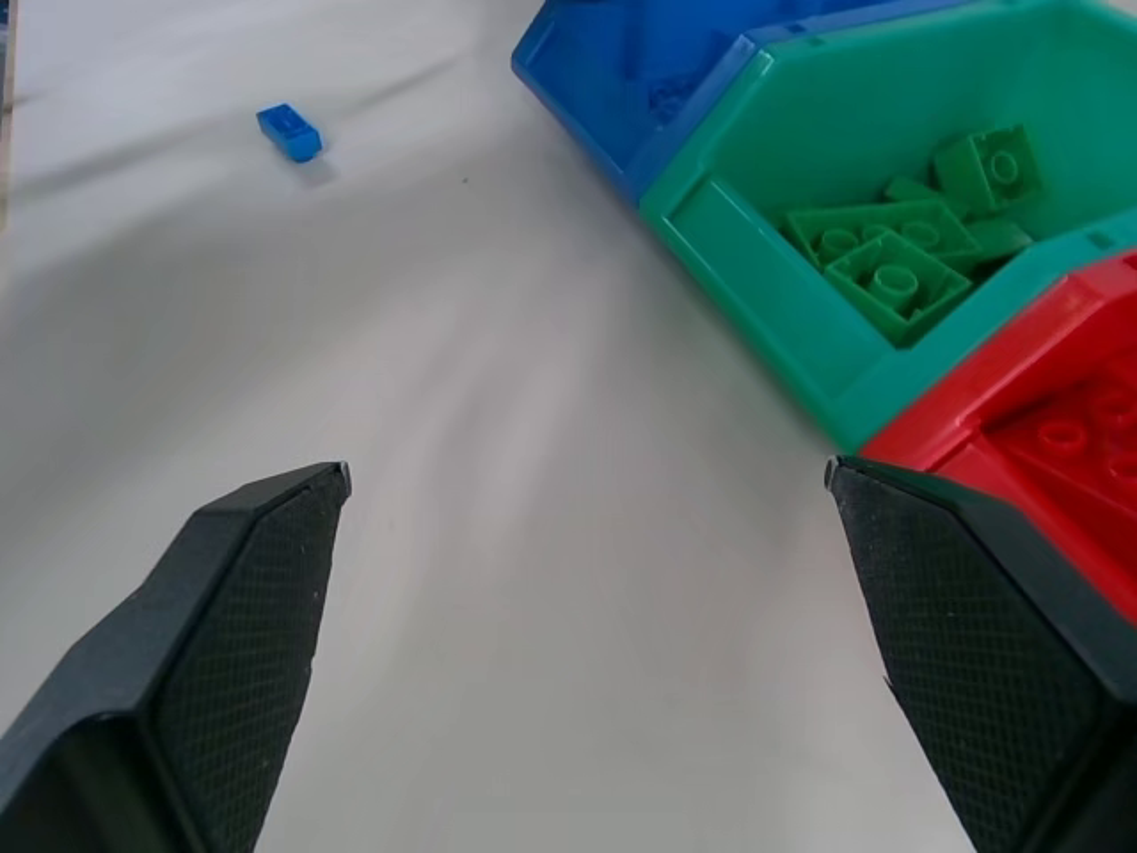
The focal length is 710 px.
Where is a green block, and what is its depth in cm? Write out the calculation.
Location: (988, 169)
Opposite edges: (943, 187), (1032, 157)
Size in pixels = √((1032 − 943)² + (187 − 157)²) = 94 px
Physical size ≈ 3.7 cm
Distance from the camera = focal length × physical size ÷ size in pixels = 710 × 3.7 ÷ 94 = 27.9 cm
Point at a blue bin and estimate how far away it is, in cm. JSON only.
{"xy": [636, 61], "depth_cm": 31.8}
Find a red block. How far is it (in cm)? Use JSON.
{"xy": [1027, 425], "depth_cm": 17.2}
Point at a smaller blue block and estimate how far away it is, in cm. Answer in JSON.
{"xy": [297, 141], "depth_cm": 29.7}
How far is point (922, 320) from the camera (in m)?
0.204
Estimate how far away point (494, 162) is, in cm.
31.3
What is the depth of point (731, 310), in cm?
22.2
